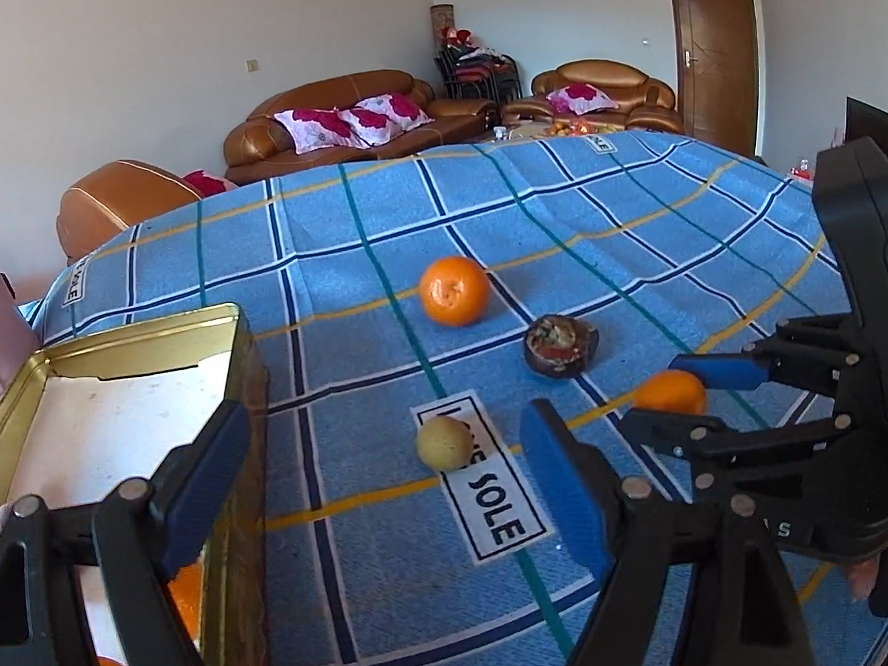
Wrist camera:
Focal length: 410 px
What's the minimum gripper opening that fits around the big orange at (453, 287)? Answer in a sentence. The real-world width of the big orange at (453, 287) is close to 46 mm.
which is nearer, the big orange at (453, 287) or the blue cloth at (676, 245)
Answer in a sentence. In the depth comparison of the big orange at (453, 287) and the blue cloth at (676, 245), the closer one is the big orange.
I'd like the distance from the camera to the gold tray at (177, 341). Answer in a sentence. The gold tray at (177, 341) is at a depth of 250 mm.
